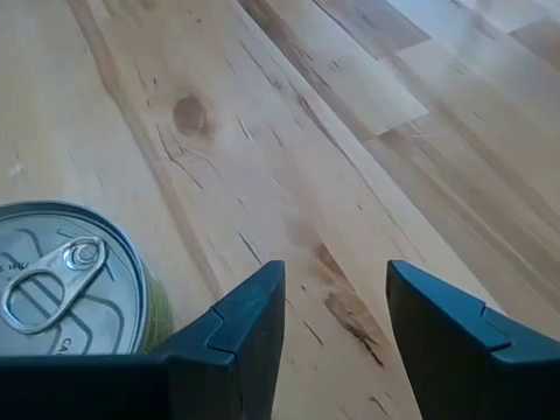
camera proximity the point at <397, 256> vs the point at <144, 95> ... The point at <397, 256>
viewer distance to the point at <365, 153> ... 0.179 m
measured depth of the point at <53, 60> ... 0.228 m
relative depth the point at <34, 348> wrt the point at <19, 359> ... 0.071 m
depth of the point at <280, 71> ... 0.214 m
